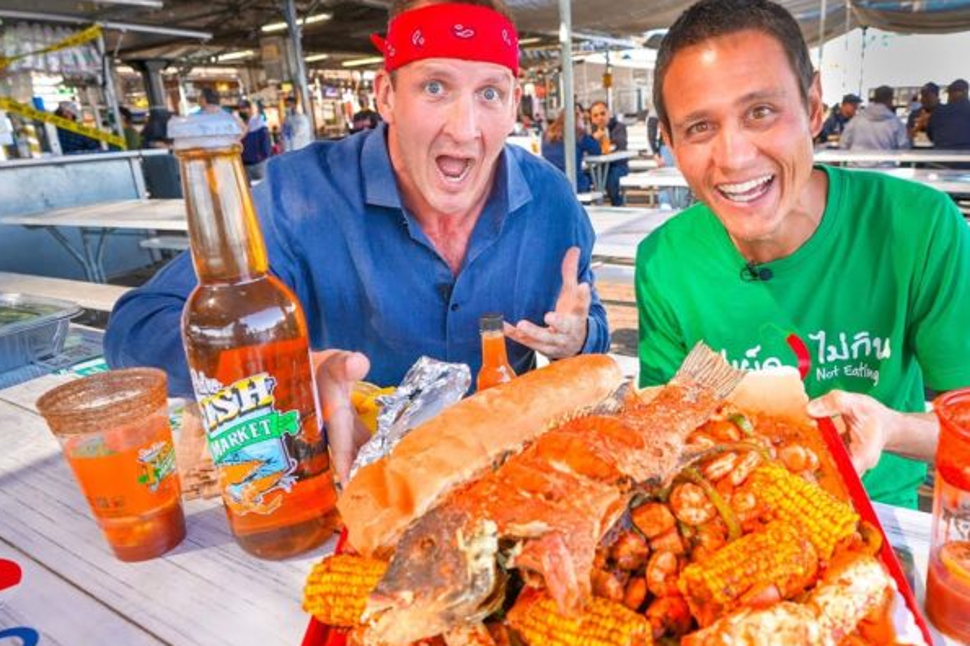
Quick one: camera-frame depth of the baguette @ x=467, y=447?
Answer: It's about 59.2cm away.
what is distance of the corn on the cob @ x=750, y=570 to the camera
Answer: I'd say 53.3cm.
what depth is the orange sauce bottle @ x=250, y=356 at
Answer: 61.9cm, roughly.
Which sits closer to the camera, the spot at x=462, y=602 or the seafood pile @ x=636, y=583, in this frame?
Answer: The spot at x=462, y=602 is closest.
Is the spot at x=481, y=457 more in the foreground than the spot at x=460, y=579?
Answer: No
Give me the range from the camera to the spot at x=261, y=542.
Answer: 69.1cm from the camera.
